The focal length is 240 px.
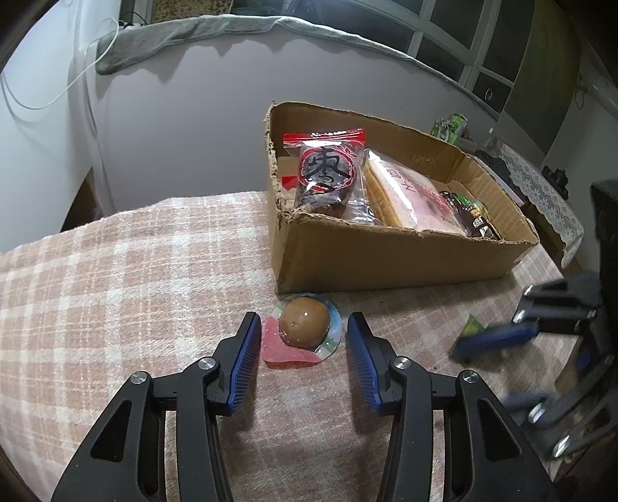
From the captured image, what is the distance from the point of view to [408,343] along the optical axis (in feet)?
0.443

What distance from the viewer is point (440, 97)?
60.1 centimetres

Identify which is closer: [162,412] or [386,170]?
[162,412]

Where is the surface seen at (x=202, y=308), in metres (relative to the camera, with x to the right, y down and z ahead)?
(-0.058, 0.029, 0.125)

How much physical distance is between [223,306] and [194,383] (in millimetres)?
67

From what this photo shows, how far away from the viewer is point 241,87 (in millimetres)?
431

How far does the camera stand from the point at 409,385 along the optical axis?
0.212 feet

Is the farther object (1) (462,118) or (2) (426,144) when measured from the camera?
(1) (462,118)

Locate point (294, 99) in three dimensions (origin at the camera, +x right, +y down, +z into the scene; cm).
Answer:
(-2.3, -39.1, 50.0)

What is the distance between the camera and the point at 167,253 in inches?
5.56

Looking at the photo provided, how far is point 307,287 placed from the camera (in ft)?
0.446

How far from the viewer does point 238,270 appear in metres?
0.146

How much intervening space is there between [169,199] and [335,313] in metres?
0.163

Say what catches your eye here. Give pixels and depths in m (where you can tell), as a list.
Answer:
- cardboard box [386,259]: 0.118 m
- red-and-clear date bag [328,174]
- pink packet [413,197]: 0.153 m
- packaged brown egg [305,323]: 0.117 m

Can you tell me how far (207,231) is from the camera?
0.160 meters

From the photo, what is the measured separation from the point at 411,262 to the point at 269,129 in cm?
12.2

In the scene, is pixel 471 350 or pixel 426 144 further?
pixel 426 144

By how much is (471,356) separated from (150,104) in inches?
25.94
